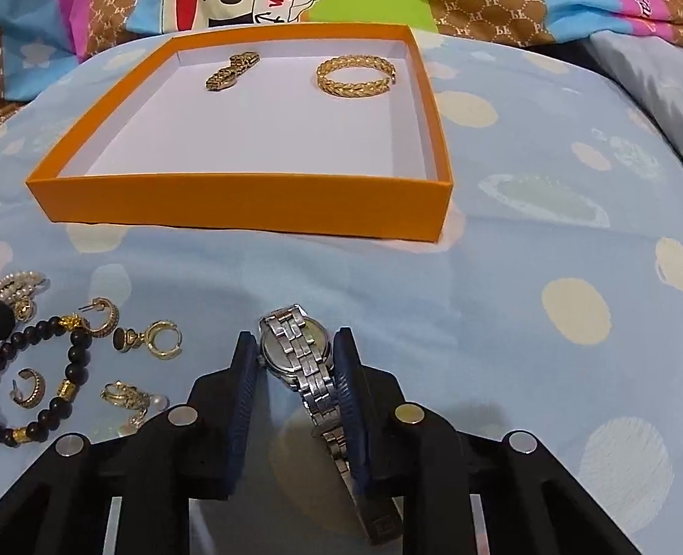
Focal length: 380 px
I'm checking: the point at (x=576, y=160) further than 48 cm from the camera?
Answer: No
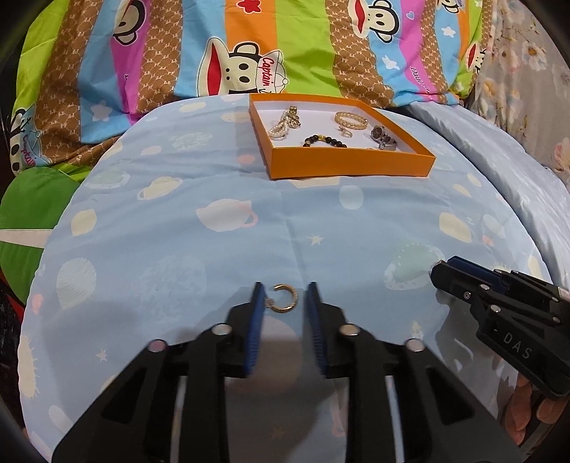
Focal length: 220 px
I'm checking: the point at (x=431, y=249) further than 39 cm from the camera?
Answer: No
